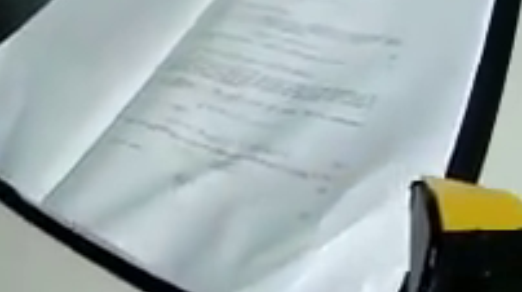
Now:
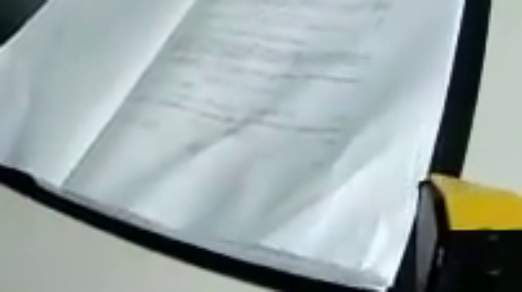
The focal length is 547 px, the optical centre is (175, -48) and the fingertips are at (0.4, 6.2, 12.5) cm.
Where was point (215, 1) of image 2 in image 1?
[219, 19]
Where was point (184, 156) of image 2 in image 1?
[169, 186]
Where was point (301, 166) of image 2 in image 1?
[287, 215]
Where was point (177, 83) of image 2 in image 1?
[169, 106]
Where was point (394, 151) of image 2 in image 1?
[389, 206]
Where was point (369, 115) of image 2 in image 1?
[366, 165]
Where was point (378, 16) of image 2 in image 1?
[389, 52]
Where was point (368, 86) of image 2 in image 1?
[369, 131]
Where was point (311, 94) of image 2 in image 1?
[308, 133]
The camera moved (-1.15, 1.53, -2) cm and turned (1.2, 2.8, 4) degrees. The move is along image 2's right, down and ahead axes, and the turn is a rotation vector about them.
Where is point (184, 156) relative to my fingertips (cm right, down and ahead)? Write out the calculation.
Match in image 1: (169, 186)
Lens distortion: too large to triangulate
Estimated depth ≈ 26.7 cm
Right of the camera ≈ 0.5 cm
Down from the camera ≈ 10.5 cm
From the fingertips = (right, down, depth) - fingertips = (0.5, 10.5, 26.7) - (0.4, 6.2, 12.5) = (0.1, 4.3, 14.2) cm
Between the fingers? no
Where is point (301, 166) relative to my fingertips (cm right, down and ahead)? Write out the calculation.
Match in image 1: (287, 215)
Lens distortion: too large to triangulate
Estimated depth ≈ 22.9 cm
Right of the camera ≈ 5.7 cm
Down from the camera ≈ 9.7 cm
From the fingertips = (right, down, depth) - fingertips = (5.7, 9.7, 22.9) - (0.4, 6.2, 12.5) = (5.3, 3.5, 10.4) cm
Between the fingers? no
